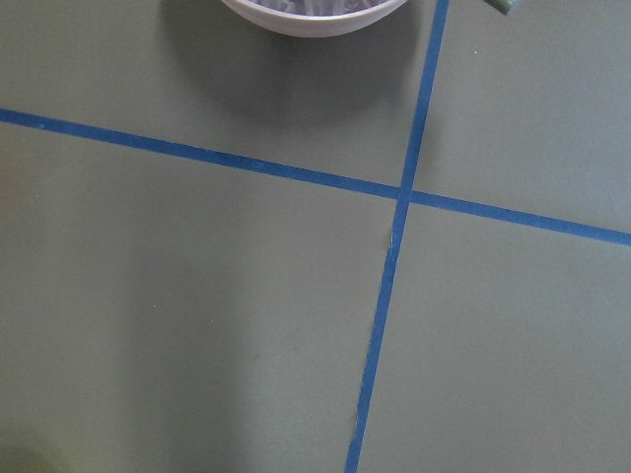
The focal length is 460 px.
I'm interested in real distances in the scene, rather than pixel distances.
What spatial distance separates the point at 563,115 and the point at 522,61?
0.057 meters

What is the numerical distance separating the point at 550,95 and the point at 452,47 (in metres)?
0.092

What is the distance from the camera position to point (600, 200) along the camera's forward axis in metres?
0.382

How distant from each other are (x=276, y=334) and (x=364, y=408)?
9.4cm

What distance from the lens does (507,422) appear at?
0.380m

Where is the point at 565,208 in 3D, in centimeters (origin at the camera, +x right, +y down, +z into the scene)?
(20.8, -2.2, 38.0)

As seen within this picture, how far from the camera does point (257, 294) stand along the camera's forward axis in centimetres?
36.4

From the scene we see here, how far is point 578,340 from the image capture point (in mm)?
383

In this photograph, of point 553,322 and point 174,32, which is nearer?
point 174,32

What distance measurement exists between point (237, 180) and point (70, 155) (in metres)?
0.129

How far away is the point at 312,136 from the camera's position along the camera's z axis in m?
0.365

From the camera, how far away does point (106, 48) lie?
0.353m

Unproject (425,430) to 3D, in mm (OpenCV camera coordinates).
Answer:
(90, 161, 375)

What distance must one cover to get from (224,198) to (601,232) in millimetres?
315

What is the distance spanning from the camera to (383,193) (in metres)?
0.369

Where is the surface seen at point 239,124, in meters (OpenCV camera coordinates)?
(-0.061, -0.087, 0.361)

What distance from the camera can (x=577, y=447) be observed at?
385 mm

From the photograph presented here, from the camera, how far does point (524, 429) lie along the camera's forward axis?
15.01 inches

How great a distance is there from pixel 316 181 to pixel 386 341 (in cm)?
14.2
